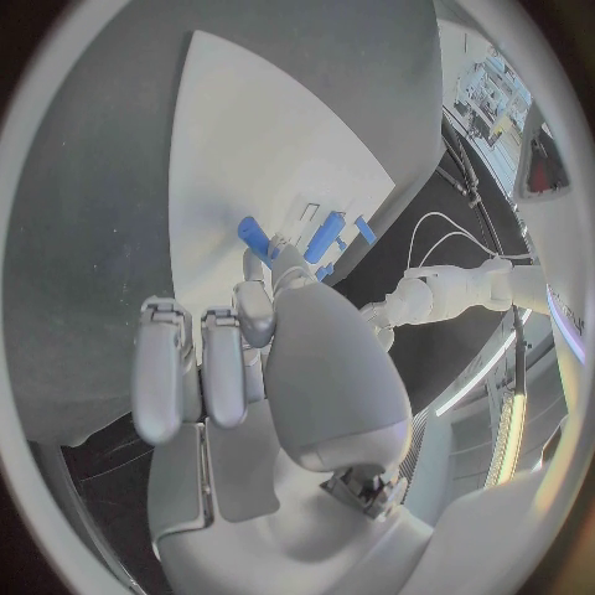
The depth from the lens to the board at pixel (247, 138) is 0.079m.
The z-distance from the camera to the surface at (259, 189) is 0.113m.
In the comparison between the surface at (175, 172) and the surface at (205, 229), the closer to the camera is the surface at (175, 172).
